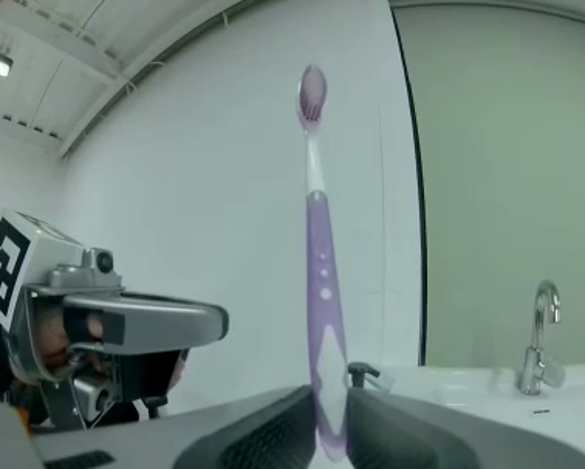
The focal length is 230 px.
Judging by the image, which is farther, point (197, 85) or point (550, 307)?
point (197, 85)

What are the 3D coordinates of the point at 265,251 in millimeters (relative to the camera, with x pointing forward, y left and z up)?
(754, 87, -53)

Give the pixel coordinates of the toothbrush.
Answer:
(316, 237)

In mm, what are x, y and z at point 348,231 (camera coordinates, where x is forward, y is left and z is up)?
(632, -153, 11)

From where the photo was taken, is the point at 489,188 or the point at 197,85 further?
the point at 197,85

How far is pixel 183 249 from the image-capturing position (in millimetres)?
963

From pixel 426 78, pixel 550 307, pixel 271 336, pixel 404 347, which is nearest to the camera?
pixel 550 307

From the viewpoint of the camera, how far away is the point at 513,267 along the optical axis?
0.520 metres

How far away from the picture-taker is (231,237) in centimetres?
83.8

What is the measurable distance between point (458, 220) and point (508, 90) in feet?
1.997

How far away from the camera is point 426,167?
723mm

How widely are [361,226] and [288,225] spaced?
227 mm

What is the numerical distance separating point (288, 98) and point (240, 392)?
1065 mm

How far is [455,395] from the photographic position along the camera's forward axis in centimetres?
35.3

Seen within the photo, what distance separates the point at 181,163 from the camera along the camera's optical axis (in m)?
1.098

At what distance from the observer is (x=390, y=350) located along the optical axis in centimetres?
50.2

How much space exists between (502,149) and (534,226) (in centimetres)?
29.4

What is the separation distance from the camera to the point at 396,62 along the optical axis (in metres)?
0.681
